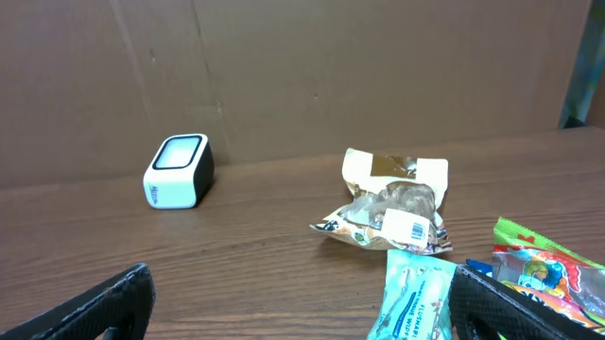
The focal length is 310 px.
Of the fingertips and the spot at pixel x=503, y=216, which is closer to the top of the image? The spot at pixel x=503, y=216 is nearer the top of the image than the fingertips.
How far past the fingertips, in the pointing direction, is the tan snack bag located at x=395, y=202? About 26.7 centimetres, forward only.
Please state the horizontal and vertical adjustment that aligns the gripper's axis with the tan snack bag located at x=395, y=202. The sideways and vertical offset from the gripper's axis to the tan snack bag located at x=395, y=202 is 12.1 centimetres to the right and 13.1 centimetres down.
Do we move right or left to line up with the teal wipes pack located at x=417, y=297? Looks like right.
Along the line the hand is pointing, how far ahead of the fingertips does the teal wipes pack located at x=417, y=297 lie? The teal wipes pack located at x=417, y=297 is 11.6 centimetres ahead.
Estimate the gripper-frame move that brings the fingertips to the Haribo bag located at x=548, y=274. In the end effector's own frame, reaching the Haribo bag located at x=548, y=274 takes a move of 20.6 centimetres to the right, 11.4 centimetres down and 12.3 centimetres forward.
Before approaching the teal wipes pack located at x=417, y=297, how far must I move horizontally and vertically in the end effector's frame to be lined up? To center the teal wipes pack located at x=417, y=297 on the tool axis, the gripper moves 9.8 centimetres to the right and 13.3 centimetres down.
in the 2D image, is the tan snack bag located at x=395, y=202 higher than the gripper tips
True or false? True.
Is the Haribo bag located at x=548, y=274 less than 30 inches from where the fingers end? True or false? True.
